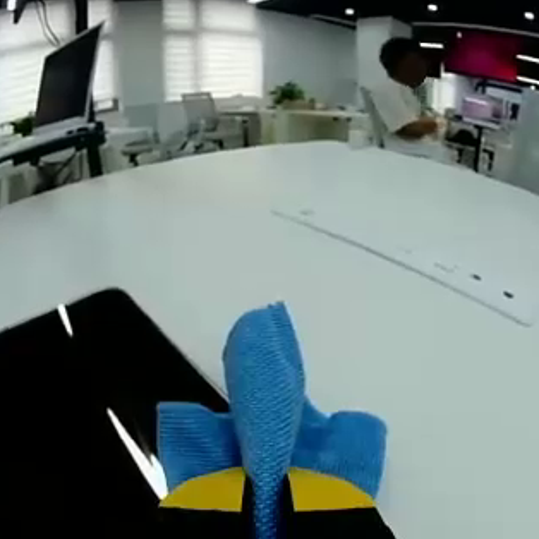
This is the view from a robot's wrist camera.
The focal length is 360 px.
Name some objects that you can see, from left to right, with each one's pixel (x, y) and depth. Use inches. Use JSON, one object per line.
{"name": "black computer monitor", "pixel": [67, 71], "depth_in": 25.0}
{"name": "office chair", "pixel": [205, 124], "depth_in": 145.6}
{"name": "green potted plant", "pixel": [287, 95], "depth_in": 143.6}
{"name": "office chair", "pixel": [462, 141], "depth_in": 143.7}
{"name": "red display screen", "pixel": [479, 55], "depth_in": 69.0}
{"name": "white power strip", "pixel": [500, 296], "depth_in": 9.5}

